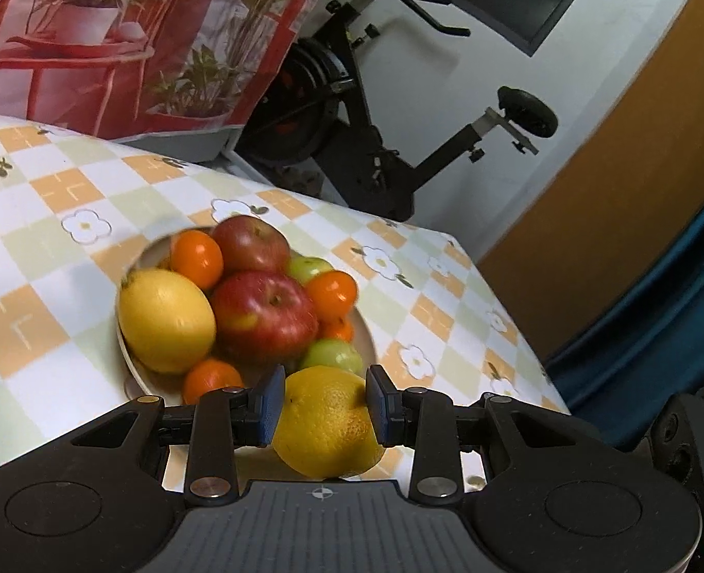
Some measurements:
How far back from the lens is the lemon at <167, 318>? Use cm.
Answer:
18.5 centimeters
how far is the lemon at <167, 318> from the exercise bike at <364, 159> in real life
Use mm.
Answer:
1084 millimeters
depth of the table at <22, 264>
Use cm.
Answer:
19.4 centimeters
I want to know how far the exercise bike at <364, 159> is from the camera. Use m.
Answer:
1.176 meters
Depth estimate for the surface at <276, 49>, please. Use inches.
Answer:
40.2 inches
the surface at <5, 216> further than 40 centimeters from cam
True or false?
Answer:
False
